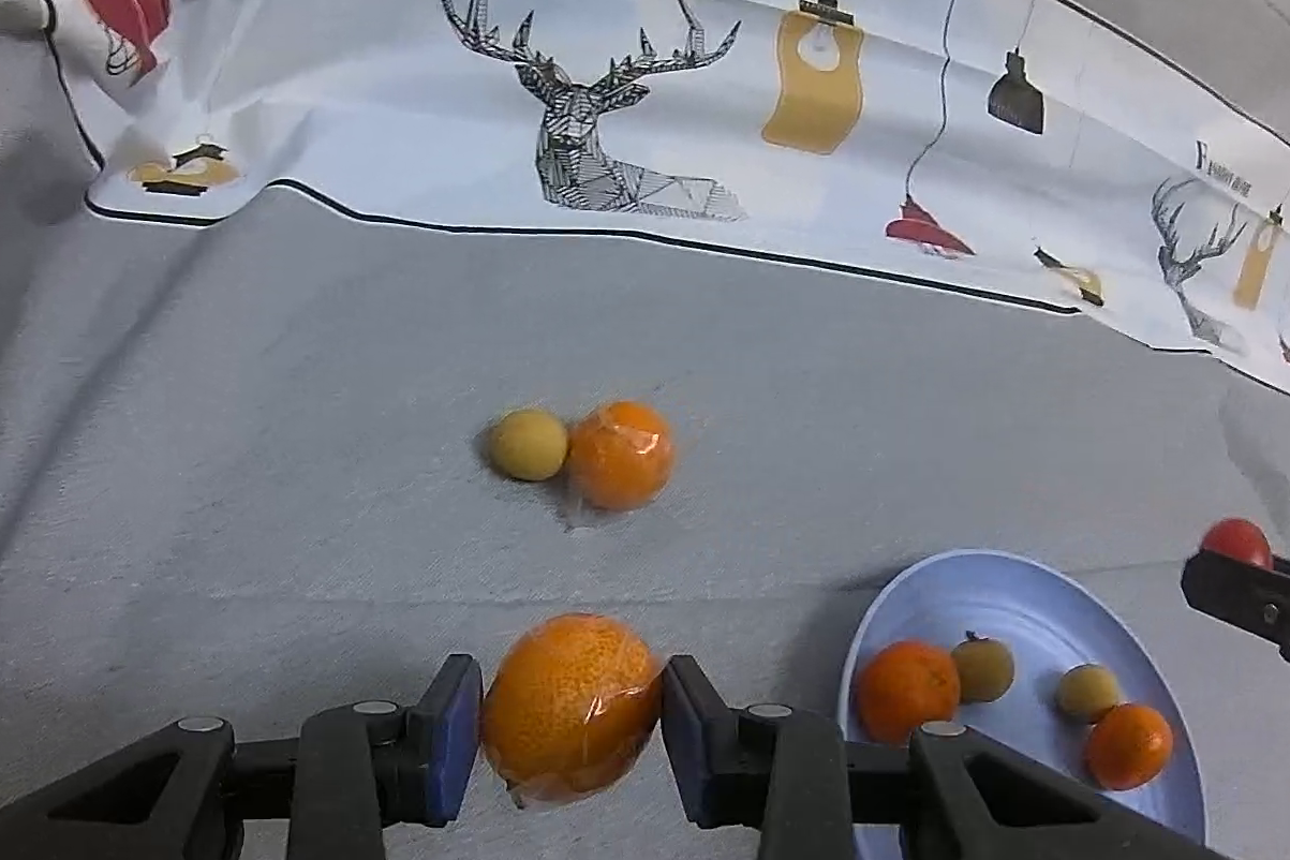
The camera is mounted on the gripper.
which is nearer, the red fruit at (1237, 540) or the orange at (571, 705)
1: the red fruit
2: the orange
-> 2: the orange
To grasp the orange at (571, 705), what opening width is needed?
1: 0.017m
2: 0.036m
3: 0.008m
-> 2: 0.036m
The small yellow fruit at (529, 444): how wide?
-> 0.029m
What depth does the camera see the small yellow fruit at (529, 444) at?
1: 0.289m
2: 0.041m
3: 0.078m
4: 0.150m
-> 1: 0.289m
